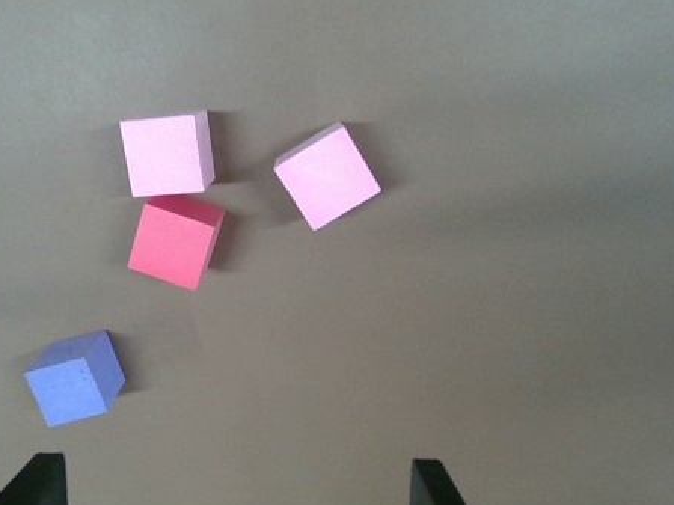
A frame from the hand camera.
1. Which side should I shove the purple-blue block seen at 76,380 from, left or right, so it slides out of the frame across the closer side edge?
Right.
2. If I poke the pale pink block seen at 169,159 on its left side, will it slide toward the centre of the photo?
Yes.
